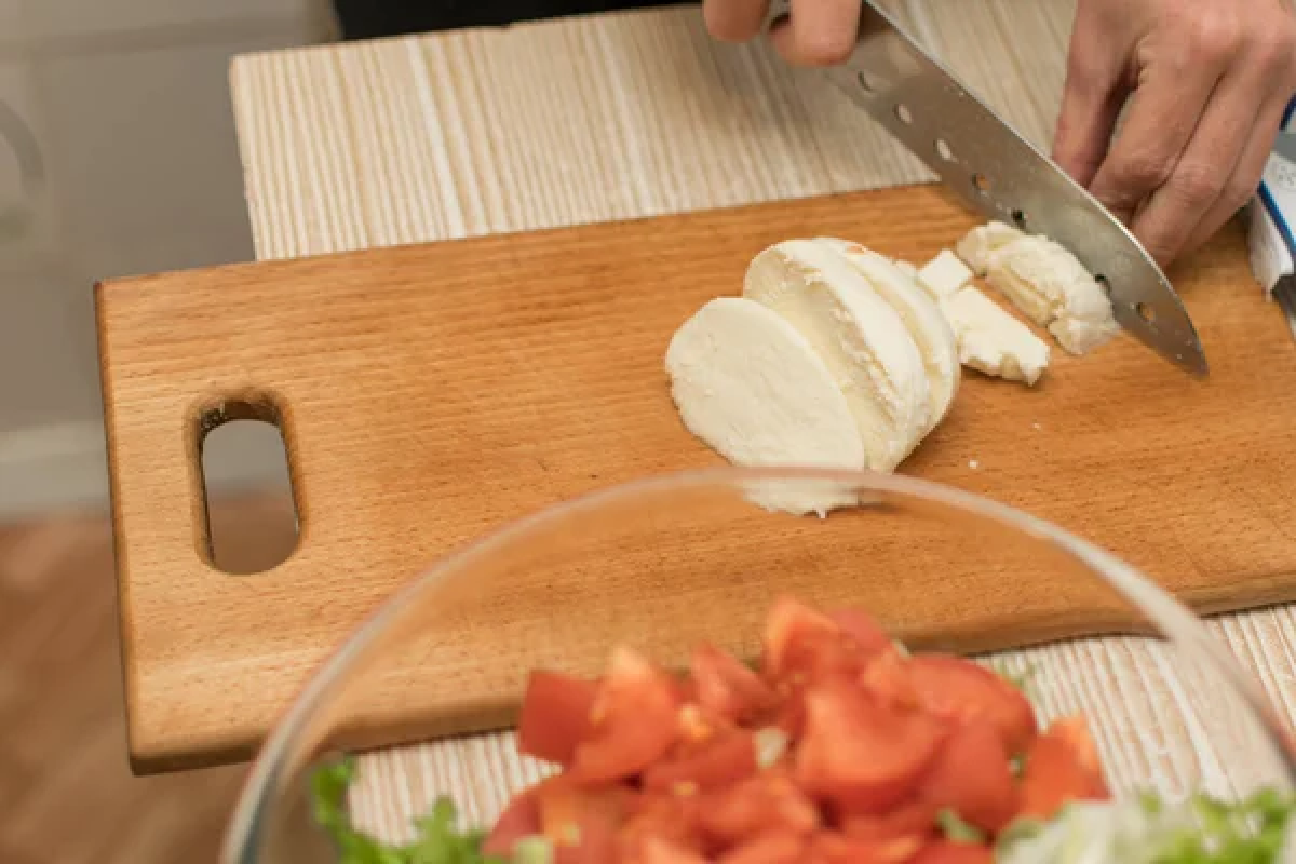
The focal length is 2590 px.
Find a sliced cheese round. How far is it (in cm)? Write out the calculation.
Position in the image: (849, 342)
Endpoints: (780, 243), (919, 441)
Size in pixels = sqrt((919 - 780)^2 + (441 - 243)^2) = 242 px
Physical size ≈ 6.8 cm
Distance from the camera = focal length * physical size / size in pixels = 2590 * 6.8 / 242 = 72.8 cm
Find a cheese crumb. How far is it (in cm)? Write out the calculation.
Position in the image: (994, 340)
Endpoints: (947, 301), (1042, 374)
Size in pixels = sqrt((1042 - 947)^2 + (374 - 301)^2) = 120 px
Physical size ≈ 3.6 cm
Distance from the camera = focal length * physical size / size in pixels = 2590 * 3.6 / 120 = 77.7 cm
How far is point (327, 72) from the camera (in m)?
0.854
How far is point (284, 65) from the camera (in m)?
0.854
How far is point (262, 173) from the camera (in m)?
0.822
